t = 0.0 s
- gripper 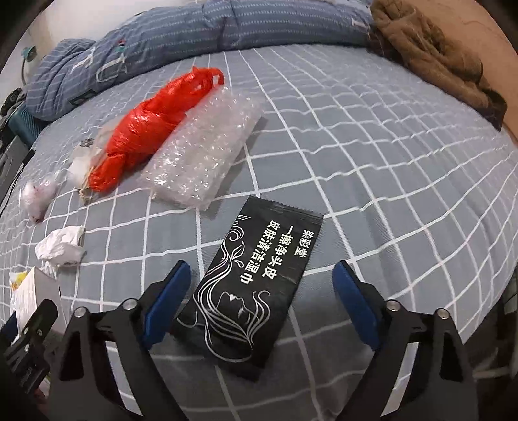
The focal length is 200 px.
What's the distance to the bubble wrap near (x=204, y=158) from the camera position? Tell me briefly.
Roughly 143 mm.
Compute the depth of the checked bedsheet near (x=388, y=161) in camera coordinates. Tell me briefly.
Depth: 179 mm.
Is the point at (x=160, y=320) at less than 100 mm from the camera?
yes
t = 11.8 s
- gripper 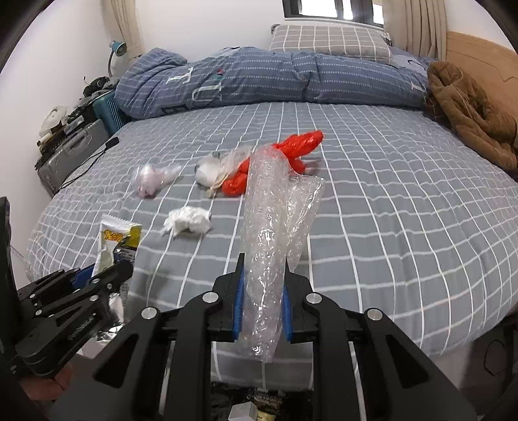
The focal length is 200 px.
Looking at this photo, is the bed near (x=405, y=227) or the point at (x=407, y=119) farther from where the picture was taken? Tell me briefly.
The farther one is the point at (x=407, y=119).
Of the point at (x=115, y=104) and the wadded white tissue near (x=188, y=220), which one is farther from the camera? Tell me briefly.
That would be the point at (x=115, y=104).
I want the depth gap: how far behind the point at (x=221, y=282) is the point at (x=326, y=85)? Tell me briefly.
By about 562 mm.
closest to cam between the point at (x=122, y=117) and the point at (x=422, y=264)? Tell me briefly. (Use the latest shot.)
That would be the point at (x=422, y=264).
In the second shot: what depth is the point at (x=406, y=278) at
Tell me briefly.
Depth: 183 mm.
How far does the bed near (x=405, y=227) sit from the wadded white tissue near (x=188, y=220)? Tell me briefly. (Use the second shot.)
That's roughly 302 mm.
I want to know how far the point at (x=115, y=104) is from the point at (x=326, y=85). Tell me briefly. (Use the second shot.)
Close to 1110 mm.
